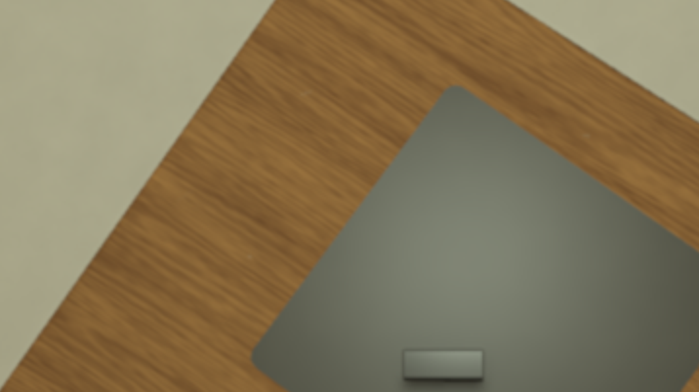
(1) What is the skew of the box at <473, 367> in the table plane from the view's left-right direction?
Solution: 1 degree
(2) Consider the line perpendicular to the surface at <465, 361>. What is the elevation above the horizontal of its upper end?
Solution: 89 degrees
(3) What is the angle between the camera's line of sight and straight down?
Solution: 13 degrees
